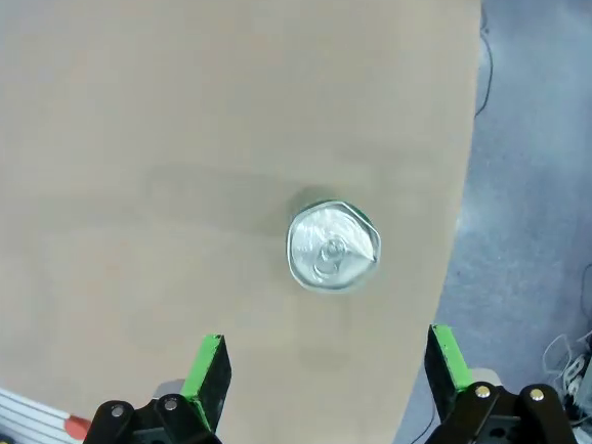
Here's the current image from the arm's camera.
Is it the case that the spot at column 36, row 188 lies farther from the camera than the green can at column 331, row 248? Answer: yes
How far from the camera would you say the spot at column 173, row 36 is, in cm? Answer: 30.7 cm
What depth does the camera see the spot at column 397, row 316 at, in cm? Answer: 36.1 cm
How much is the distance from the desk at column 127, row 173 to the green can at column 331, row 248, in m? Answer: 0.224 m
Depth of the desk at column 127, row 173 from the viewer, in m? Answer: 0.321 m
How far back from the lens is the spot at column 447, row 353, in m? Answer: 0.110 m
